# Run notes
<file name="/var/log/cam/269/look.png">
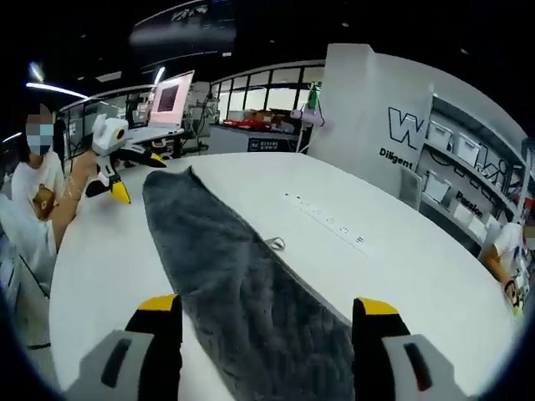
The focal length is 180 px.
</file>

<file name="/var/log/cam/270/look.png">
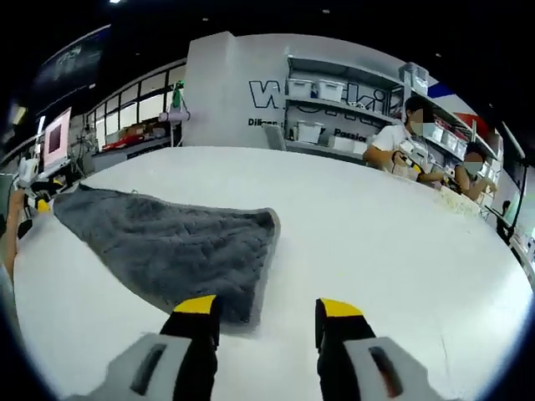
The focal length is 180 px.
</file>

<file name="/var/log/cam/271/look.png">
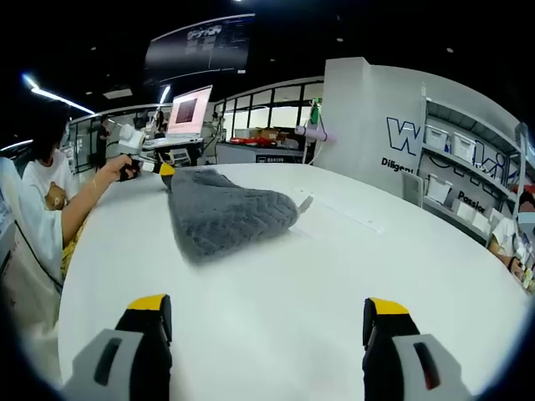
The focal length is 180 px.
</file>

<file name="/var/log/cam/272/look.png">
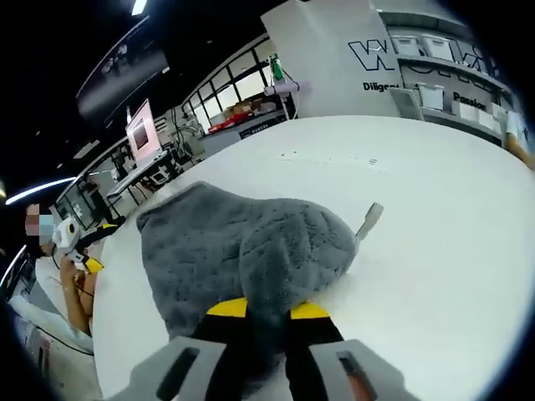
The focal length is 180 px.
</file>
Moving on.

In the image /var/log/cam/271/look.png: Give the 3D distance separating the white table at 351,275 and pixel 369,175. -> 252 cm
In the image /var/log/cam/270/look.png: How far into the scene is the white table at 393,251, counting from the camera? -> 22 cm
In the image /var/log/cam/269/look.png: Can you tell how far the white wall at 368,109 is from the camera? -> 183 cm
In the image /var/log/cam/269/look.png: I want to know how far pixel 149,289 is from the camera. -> 18 cm
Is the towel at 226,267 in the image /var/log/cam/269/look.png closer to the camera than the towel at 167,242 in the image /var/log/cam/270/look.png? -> no
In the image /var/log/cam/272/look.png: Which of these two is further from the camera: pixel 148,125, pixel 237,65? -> pixel 237,65
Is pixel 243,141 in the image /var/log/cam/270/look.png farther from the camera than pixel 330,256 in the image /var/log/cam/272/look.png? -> yes
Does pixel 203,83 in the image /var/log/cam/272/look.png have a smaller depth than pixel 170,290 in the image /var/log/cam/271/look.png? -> no
